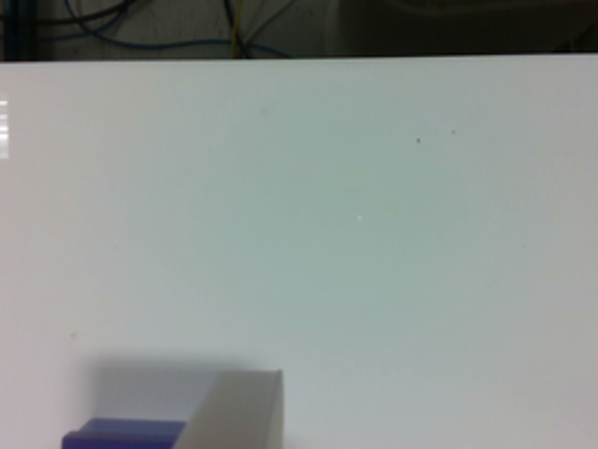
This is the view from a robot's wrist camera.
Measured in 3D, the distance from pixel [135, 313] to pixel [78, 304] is three centimetres.
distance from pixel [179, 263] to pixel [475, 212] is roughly fourteen centimetres
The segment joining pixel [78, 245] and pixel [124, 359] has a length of six centimetres.
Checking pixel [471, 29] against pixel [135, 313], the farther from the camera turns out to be pixel [471, 29].
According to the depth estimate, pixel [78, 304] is thirty-one centimetres from the camera.
